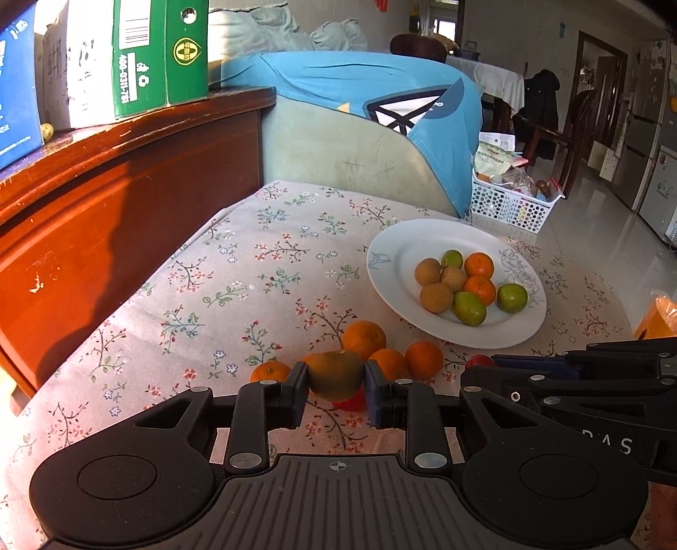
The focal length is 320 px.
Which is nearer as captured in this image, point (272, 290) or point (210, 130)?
point (272, 290)

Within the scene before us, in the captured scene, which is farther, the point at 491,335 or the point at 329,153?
the point at 329,153

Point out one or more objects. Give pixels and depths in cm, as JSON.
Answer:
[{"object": "white basket", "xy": [508, 203], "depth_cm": 113.0}, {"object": "white plate", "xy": [398, 271], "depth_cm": 32.2}, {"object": "blue cover", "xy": [360, 85], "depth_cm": 35.8}, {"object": "green-brown fruit", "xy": [337, 366], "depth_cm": 14.7}]

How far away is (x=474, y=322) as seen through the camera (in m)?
0.261

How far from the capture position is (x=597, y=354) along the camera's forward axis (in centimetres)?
12.3

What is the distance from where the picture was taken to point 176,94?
0.234m

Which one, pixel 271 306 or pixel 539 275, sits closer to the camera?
pixel 271 306

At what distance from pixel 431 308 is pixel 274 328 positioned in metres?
0.138

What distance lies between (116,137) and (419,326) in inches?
12.22

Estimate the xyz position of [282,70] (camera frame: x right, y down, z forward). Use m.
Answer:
(-0.084, -0.326, 0.376)

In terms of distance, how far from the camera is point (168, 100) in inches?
9.04

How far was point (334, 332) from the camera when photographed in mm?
267

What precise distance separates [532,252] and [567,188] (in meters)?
1.825

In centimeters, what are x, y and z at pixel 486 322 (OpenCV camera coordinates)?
(13.9, 2.8, 27.6)

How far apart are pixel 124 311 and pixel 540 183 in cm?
150.3

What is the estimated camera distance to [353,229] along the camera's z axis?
0.386 meters

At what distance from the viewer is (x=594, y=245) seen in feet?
3.958

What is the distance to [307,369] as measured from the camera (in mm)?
145
